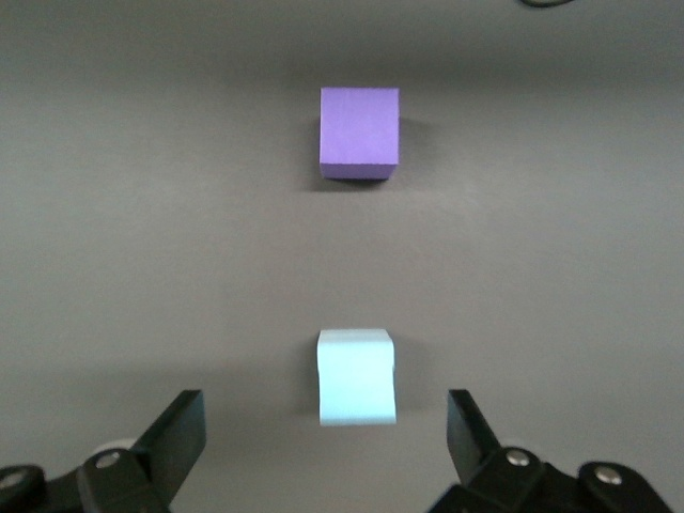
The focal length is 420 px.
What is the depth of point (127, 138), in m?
0.379
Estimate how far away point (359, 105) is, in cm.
32.5
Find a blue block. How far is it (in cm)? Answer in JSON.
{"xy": [356, 377], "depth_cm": 32.1}
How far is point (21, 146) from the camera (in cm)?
37.8
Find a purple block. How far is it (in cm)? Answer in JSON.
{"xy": [359, 134], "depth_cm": 32.5}
